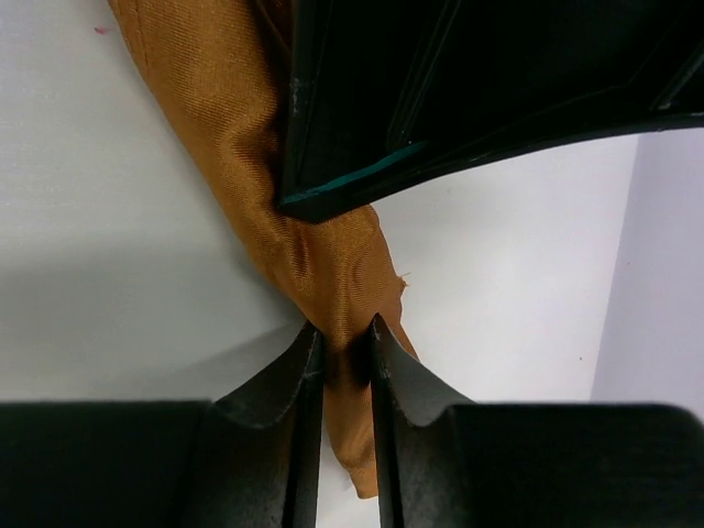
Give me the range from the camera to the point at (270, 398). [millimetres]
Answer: 82 mm
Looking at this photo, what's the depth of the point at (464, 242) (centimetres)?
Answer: 22.5 cm
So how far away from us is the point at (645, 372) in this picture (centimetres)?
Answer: 50.7 cm
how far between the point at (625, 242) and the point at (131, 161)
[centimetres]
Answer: 55.7 cm
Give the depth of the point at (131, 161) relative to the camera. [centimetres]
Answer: 10.2 cm
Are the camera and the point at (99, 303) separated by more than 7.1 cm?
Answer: yes
